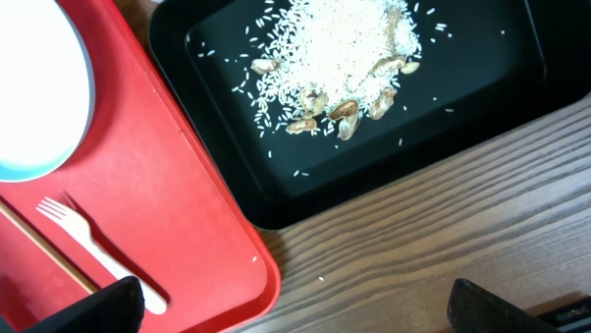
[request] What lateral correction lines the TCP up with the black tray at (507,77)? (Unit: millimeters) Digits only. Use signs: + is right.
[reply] 165
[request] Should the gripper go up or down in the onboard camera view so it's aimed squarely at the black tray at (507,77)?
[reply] up
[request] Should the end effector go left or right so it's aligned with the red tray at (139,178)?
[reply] left
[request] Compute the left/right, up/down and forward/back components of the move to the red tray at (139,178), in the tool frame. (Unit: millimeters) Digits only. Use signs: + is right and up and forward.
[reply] [-148, -55, 198]
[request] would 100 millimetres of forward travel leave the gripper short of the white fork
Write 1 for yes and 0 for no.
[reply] 1
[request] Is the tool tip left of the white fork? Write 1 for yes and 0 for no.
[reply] 0
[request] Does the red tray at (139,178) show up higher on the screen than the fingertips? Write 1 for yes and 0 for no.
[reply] 1
